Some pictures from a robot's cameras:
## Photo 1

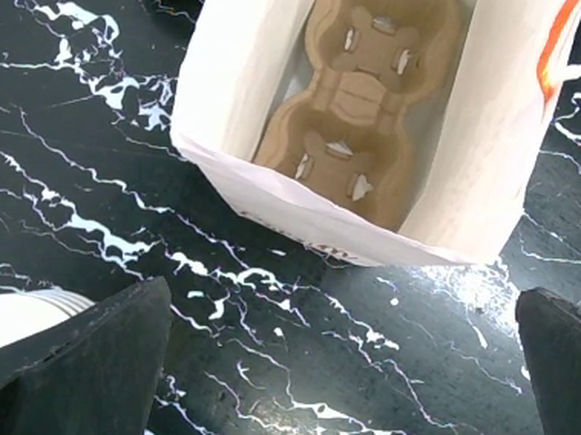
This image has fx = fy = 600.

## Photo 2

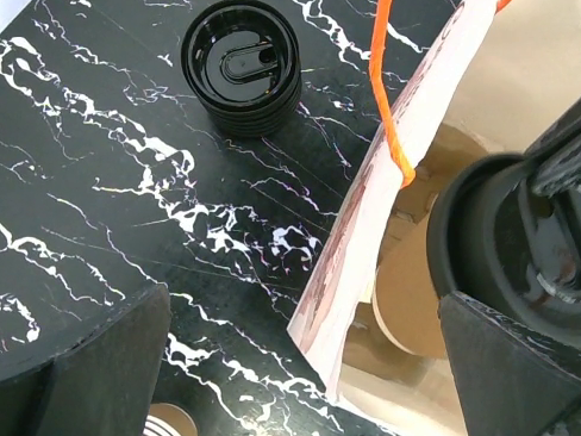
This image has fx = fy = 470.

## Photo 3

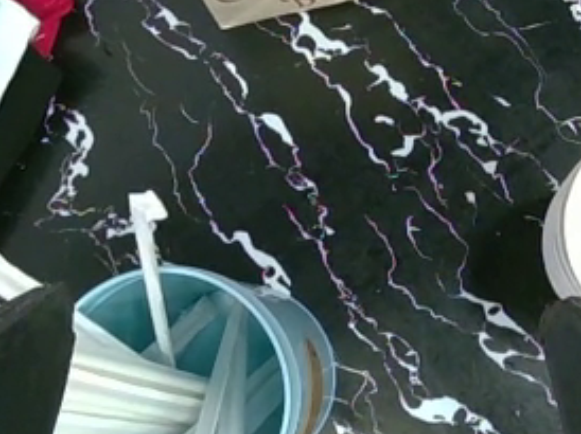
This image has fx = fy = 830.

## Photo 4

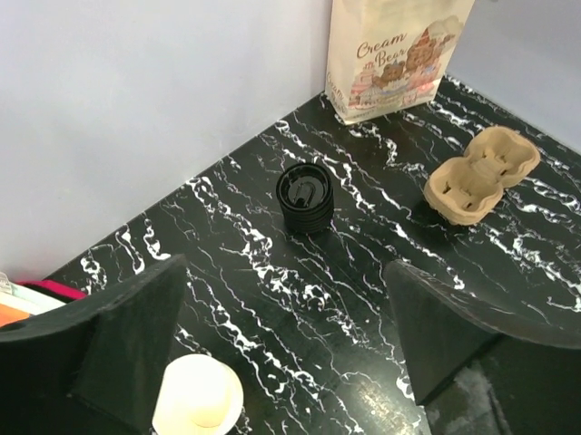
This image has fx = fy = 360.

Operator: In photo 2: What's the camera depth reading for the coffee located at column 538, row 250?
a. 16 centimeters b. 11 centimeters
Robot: a.
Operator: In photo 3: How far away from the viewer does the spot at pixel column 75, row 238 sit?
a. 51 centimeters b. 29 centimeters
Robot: a.
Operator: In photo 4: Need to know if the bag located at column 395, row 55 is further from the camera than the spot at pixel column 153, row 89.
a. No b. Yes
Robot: b.
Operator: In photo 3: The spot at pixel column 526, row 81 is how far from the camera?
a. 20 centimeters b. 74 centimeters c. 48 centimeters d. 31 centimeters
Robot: c.
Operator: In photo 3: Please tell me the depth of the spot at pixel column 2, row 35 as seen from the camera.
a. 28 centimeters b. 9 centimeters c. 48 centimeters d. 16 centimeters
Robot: c.
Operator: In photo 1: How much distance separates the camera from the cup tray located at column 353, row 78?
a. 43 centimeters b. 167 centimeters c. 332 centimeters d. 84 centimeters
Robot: a.
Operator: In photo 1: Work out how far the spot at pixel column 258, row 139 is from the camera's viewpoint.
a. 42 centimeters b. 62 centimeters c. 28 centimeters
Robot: a.
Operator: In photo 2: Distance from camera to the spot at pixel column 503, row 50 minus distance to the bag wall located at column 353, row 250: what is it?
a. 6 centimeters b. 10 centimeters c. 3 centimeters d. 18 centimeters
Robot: b.
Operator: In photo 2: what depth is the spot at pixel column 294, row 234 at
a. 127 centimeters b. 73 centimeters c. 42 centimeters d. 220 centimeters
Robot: c.
